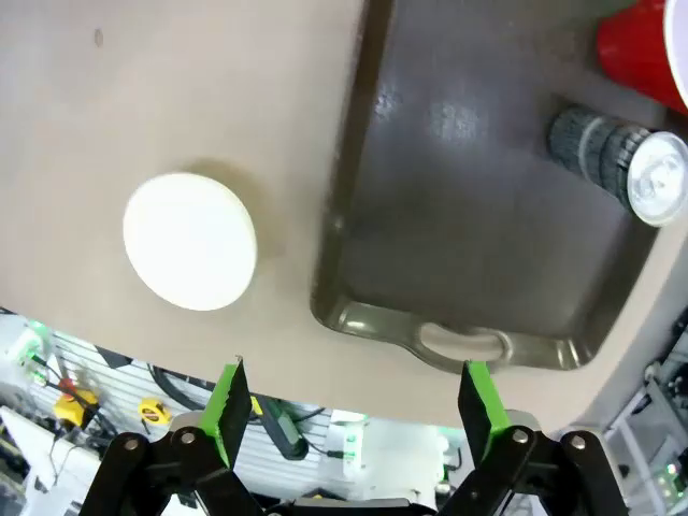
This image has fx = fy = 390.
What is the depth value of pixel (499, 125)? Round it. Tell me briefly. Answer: It's 10 inches away.
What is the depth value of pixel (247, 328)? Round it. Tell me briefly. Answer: It's 15 inches away.
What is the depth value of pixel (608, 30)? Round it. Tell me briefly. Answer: It's 8 inches away.
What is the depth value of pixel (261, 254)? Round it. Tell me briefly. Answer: It's 13 inches away.
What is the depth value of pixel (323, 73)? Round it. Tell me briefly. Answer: It's 10 inches away.
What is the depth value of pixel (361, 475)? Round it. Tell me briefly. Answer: It's 21 inches away.
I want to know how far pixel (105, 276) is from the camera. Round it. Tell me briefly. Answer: Somewhere near 14 inches.
